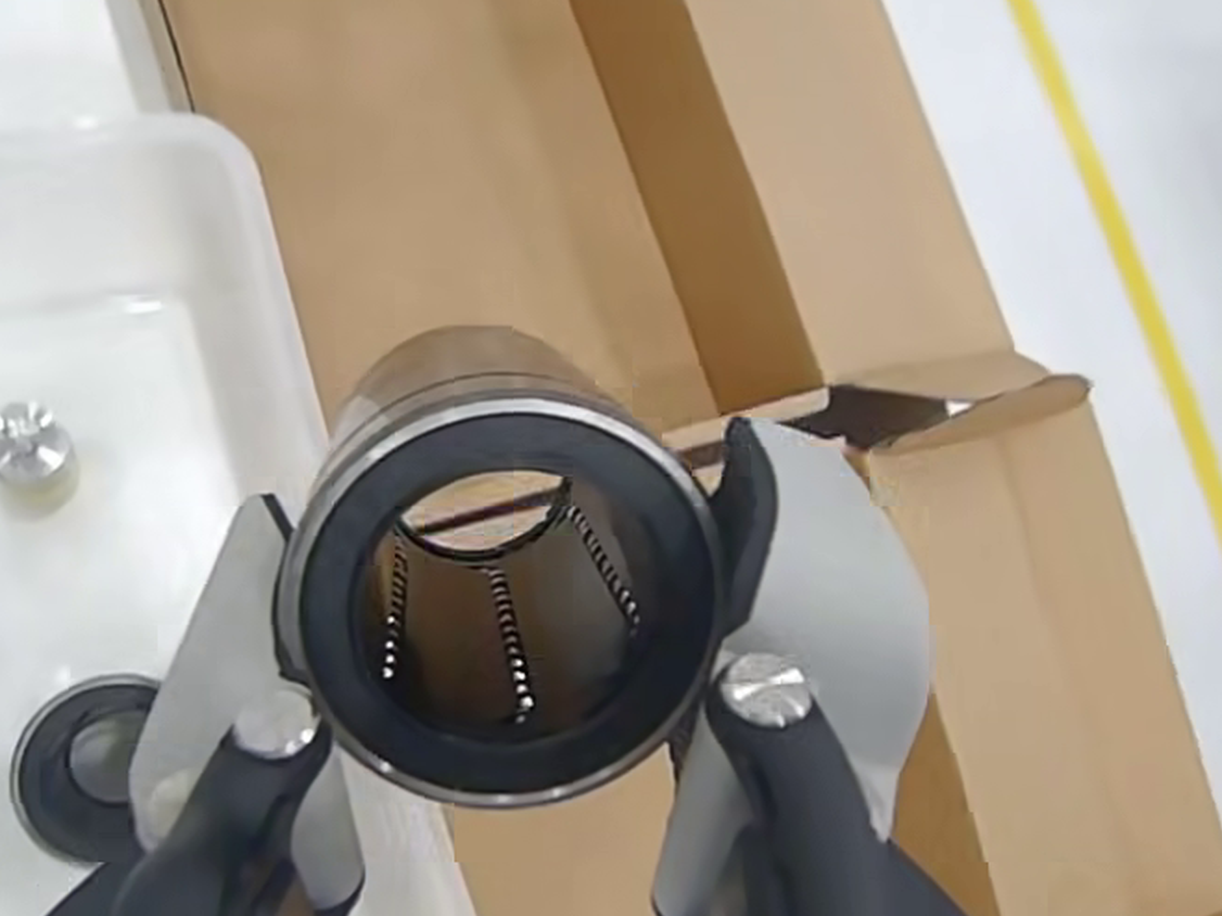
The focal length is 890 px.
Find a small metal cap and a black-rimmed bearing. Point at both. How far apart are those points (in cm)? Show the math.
Small metal cap: at (23, 451), depth ≈ 26.7 cm
Black-rimmed bearing: at (86, 759), depth ≈ 24.5 cm
Difference in the image plane ≈ 9.2 cm
Depth difference = 26.7 − 24.5 = 2.2 cm
Total distance = √(difference in the image plane² + depth difference²) = √(9.2² + 2.2²) = 9.5 cm
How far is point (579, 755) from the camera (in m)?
0.102
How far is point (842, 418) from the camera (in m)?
0.376
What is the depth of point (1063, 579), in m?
0.512
